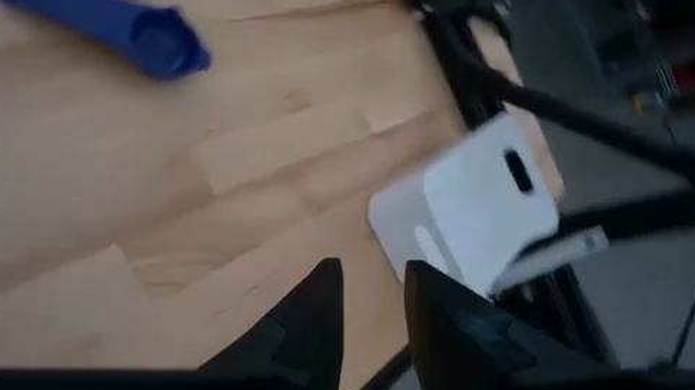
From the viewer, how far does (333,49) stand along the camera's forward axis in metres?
0.471

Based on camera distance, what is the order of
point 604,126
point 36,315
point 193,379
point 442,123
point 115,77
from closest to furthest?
1. point 193,379
2. point 36,315
3. point 115,77
4. point 604,126
5. point 442,123

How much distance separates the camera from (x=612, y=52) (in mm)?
2486

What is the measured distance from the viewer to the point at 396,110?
1.678 ft

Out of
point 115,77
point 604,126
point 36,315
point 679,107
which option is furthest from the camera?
point 679,107

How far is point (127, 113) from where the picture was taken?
1.069 feet

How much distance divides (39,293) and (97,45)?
17.4 centimetres

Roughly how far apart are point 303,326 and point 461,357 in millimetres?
25

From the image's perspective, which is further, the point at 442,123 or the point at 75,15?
the point at 442,123

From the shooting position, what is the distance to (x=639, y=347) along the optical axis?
2.840 meters

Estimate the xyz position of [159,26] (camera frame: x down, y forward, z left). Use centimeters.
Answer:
(-12.3, 33.7, 13.8)

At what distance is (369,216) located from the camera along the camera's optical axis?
1.462 ft

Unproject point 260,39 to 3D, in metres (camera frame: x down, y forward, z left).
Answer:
(-0.139, 0.415, 0.078)

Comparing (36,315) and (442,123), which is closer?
(36,315)

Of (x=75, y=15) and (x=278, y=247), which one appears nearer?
(x=75, y=15)

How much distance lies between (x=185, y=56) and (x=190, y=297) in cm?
17.9

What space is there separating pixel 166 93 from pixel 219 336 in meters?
0.185

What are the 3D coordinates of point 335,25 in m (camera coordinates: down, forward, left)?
(-0.175, 0.480, 0.013)

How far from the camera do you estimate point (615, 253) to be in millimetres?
2931

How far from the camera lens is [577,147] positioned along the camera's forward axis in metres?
2.825

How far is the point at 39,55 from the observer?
0.297 metres

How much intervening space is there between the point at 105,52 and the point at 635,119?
13.245 ft

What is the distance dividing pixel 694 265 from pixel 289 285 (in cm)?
450.1
